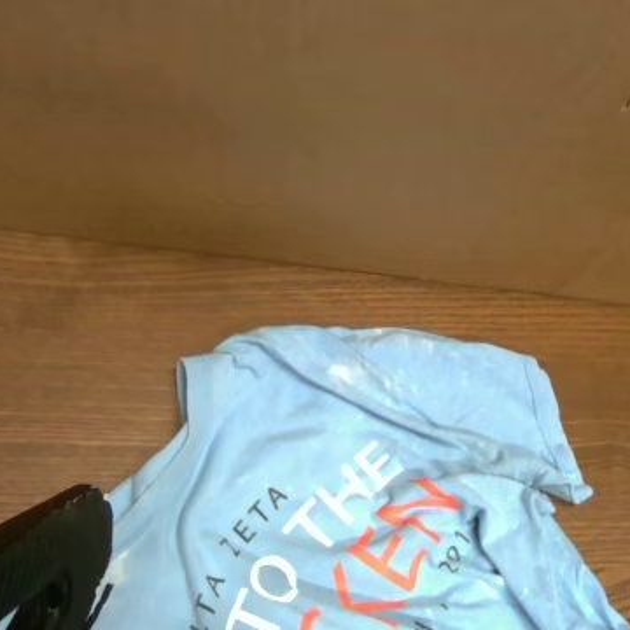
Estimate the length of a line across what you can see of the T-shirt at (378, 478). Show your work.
Actual size ≈ 35.2 cm
Edge pixels: (130, 478), (581, 478)
Size in pixels = 581 - 130 = 451 px
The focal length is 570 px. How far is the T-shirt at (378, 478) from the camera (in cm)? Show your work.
Distance from the camera = focal length × actual size / size in pixels = 570 × 35.2 / 451 = 44.5 cm
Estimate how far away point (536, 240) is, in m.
0.485
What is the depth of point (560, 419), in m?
0.513
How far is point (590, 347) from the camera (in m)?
0.568
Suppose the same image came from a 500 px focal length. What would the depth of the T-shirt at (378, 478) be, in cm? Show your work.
Distance from the camera = focal length × actual size / size in pixels = 500 × 35.2 / 451 = 39.0 cm
